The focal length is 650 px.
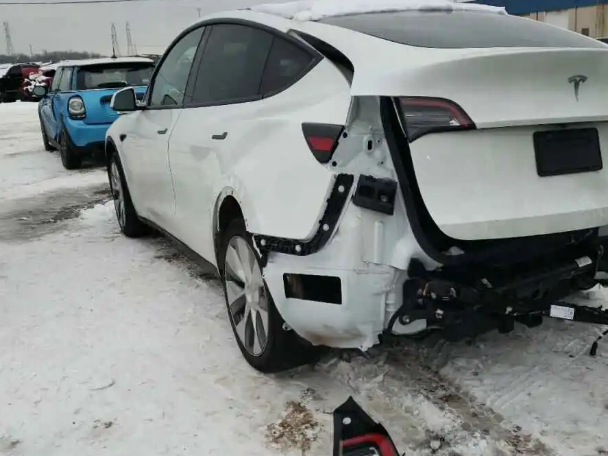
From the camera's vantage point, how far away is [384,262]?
2453mm

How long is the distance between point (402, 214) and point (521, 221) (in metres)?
0.44

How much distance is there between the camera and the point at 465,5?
340 cm

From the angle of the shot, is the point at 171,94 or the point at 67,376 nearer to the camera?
the point at 67,376

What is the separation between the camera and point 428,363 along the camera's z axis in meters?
3.14

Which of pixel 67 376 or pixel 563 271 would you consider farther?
pixel 67 376

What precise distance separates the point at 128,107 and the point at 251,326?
2219mm

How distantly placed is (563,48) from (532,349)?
1.53 meters

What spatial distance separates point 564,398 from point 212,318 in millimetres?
2001

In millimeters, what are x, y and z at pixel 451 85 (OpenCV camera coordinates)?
(517, -500, 2249)

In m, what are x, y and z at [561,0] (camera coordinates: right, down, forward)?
(22.16, -19.58, 54.32)

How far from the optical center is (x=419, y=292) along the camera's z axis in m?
2.47

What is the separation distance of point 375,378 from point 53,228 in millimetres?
4327

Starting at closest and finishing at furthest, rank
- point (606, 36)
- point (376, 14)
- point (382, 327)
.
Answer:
point (382, 327), point (376, 14), point (606, 36)

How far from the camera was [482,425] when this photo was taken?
2.63m

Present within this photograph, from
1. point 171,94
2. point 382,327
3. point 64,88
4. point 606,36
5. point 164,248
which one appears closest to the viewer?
point 382,327

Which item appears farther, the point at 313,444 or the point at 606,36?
the point at 606,36

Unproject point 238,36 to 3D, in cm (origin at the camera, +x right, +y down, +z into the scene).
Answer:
(-34, -102, 345)

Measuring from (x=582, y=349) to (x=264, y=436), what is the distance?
166cm

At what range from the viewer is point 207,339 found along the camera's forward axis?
3.61m

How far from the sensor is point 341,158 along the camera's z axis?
8.00 feet

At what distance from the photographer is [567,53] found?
2372 mm

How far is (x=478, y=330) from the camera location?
262 centimetres
